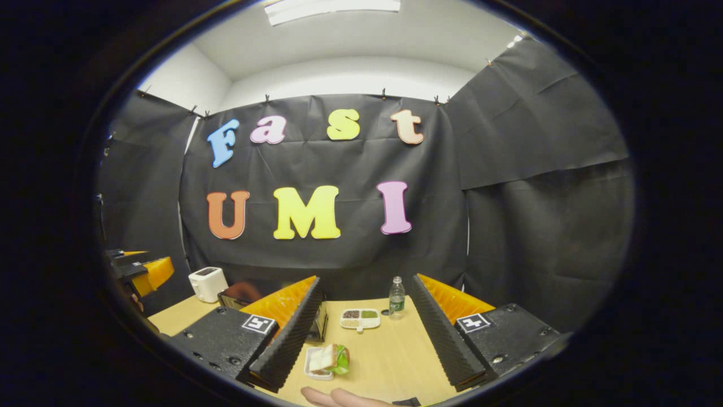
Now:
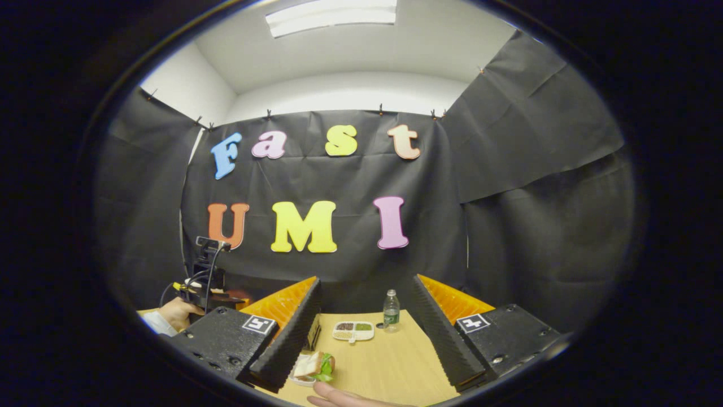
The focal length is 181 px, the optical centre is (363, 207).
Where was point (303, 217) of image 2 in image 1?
[305, 203]
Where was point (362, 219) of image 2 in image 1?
[366, 204]
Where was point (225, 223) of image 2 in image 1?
[225, 212]
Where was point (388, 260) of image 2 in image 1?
[392, 245]
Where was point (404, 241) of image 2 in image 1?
[407, 226]
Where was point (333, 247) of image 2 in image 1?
[337, 233]
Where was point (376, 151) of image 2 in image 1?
[379, 135]
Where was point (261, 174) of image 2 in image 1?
[261, 160]
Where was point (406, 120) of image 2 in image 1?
[410, 105]
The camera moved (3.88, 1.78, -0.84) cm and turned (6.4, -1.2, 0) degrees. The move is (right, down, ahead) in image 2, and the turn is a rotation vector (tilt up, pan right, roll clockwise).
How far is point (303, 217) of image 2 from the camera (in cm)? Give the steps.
Same point in image 1: (305, 203)
Lens distortion: small
With the camera's turn undone = (305, 203) rotated by (-6.4, 1.2, 0) degrees = (309, 223)
Shift in x = 309 - 303 = 6 px, too small to triangulate
Depth ≈ 92.6 cm
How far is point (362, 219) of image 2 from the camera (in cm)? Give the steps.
Same point in image 1: (366, 204)
Lens distortion: small
With the camera's turn undone = (366, 204) rotated by (-6.4, 1.2, 0) degrees = (370, 224)
Shift in x = 370 - 362 = 8 px, too small to triangulate
Depth ≈ 94.9 cm
